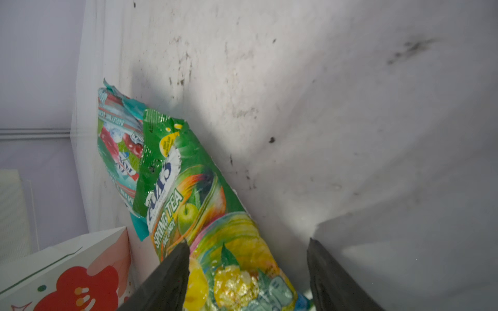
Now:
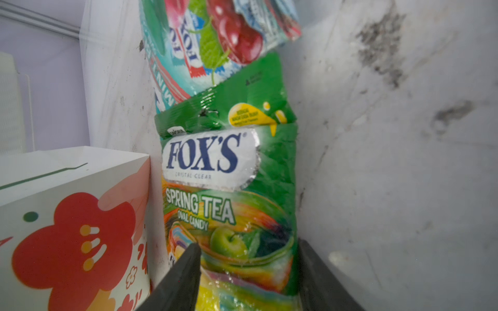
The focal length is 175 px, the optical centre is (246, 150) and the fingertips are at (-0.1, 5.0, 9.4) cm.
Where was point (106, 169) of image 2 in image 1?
[92, 246]
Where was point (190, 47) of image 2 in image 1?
[127, 167]
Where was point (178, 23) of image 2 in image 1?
[118, 159]
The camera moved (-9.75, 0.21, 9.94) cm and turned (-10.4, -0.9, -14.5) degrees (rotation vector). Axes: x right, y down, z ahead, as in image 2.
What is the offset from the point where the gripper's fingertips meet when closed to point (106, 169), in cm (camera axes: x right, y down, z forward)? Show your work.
Same point in image 1: (92, 246)
Lens distortion: small, but non-square pixels can throw off triangulation
Depth ≈ 17.1 cm
Right of the camera = (x − centre x) × depth / focal length = (106 − 246) × 17.1 / 175 = -13.7 cm
Down from the camera = (y − centre y) × depth / focal length = (169 − 150) × 17.1 / 175 = 1.9 cm
Offset = (right, down, depth) − fingertips = (-13.7, 1.9, 17.1) − (-0.1, 5.0, 9.4) = (-13.6, -3.1, 7.7) cm
Between the fingers? no
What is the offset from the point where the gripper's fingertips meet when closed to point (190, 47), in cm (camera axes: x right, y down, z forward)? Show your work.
Same point in image 1: (127, 167)
Lens distortion: small
Without the rotation = (127, 167) rotated by (10.4, 0.9, 14.5) degrees = (133, 105)
Shift in y = 105 − 47 = 58 px
Pixels from centre = 105 − 150 = -45 px
Depth = (focal length × move down − pixels from centre × move ahead) / shift = (175 × 0.21 − (-45) × 9.94) / 58 = (36.75 − (-447.3)) / 58 = 484.05 / 58 = 8.3 cm
Right of the camera ≈ -2.7 cm
Down from the camera ≈ -4.6 cm
Offset = (right, down, depth) − fingertips = (-2.7, -4.6, 8.3) − (-0.1, 5.0, 9.4) = (-2.6, -9.6, -1.1) cm
Between the fingers? no
